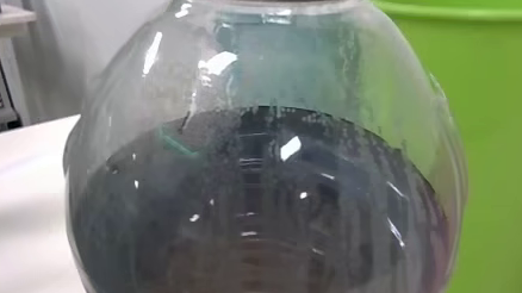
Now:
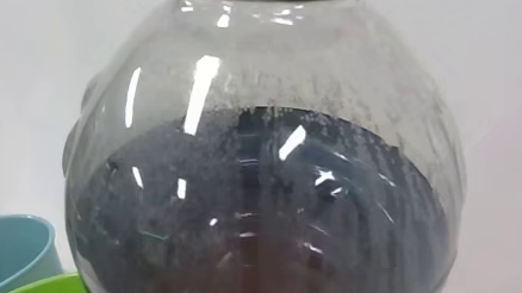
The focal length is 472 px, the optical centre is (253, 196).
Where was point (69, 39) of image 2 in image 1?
out of view
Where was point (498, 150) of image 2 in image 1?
out of view
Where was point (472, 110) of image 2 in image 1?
out of view
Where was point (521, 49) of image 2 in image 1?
out of view
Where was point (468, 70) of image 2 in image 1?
out of view
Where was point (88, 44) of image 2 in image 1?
out of view
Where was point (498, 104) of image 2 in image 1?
out of view
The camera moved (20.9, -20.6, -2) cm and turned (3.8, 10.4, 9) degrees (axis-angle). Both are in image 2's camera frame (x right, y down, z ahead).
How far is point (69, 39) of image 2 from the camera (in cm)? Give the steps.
Same point in image 1: out of view, so can't triangulate
Estimated depth ≈ 48.1 cm
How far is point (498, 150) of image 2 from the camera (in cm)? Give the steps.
Same point in image 1: out of view, so can't triangulate
Estimated depth ≈ 26.2 cm
